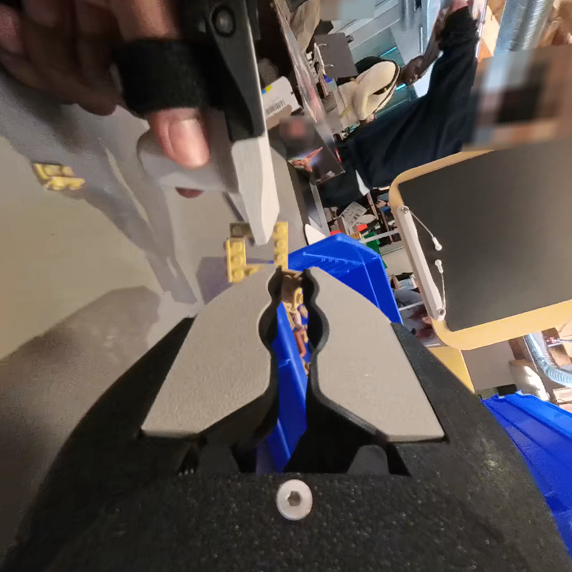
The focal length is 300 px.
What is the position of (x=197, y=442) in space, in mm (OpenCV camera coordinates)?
(-18, 32, 62)

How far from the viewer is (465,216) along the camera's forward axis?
1.732 ft

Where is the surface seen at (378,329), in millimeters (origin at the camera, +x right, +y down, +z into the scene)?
(29, 13, 92)

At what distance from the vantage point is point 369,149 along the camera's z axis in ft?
4.328

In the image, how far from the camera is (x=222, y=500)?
4.9 cm

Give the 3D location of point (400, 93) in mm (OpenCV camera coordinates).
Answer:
(1578, -2618, 4085)

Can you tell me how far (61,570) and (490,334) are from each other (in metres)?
0.600

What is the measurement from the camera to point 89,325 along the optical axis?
139mm

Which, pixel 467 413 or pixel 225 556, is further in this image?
pixel 467 413

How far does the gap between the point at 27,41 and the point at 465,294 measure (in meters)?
0.580

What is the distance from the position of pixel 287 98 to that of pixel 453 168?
330mm

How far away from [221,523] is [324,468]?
3.6cm

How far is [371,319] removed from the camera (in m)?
0.096

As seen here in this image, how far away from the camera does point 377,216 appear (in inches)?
169.06

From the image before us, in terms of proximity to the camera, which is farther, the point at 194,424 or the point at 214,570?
the point at 194,424

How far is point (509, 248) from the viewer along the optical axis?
1.681ft

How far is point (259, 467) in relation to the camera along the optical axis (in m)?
0.208

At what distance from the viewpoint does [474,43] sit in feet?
3.007

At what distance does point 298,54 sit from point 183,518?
661 mm

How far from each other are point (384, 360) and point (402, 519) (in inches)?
1.54
